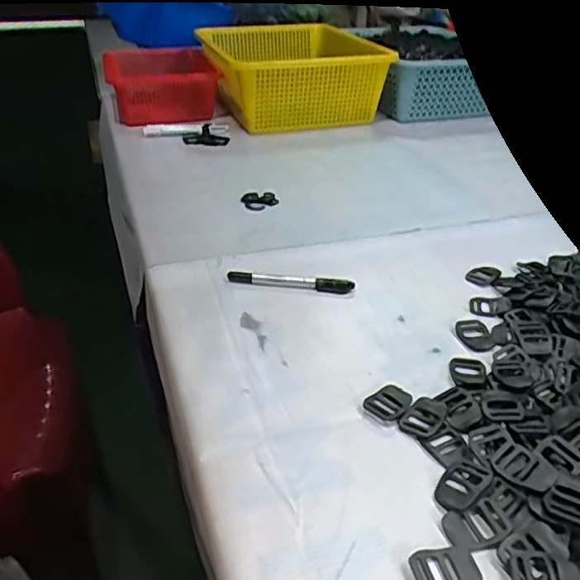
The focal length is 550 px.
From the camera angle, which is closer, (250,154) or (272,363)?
(272,363)

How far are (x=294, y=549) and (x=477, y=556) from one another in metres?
0.109

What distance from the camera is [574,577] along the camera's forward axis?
31.2cm

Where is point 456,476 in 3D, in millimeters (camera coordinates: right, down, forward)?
(113, 126, 374)

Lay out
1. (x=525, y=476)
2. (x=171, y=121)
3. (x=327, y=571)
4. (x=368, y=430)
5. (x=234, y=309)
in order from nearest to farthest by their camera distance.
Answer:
(x=327, y=571)
(x=525, y=476)
(x=368, y=430)
(x=234, y=309)
(x=171, y=121)

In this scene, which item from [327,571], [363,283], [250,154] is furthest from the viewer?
[250,154]

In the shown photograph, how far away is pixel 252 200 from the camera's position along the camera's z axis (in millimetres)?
775

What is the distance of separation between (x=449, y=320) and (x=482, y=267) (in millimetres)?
119

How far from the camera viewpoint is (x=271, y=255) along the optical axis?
2.156 ft

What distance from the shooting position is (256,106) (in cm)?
104.6

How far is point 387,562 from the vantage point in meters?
0.328

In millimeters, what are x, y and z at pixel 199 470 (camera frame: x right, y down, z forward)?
(-64, 128, 392)

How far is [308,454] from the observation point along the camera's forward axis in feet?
1.303

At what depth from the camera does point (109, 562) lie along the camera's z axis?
3.257 feet

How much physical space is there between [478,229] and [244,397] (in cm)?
42.0

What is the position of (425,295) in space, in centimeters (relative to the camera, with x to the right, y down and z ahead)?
(14.1, 0.6, 57.8)

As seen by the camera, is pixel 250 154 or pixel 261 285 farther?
pixel 250 154

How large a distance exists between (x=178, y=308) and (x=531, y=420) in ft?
1.070

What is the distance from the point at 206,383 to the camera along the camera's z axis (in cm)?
45.5

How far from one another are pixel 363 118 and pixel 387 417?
2.715 feet

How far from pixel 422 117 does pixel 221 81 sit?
423mm

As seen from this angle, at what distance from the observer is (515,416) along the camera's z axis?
409 millimetres
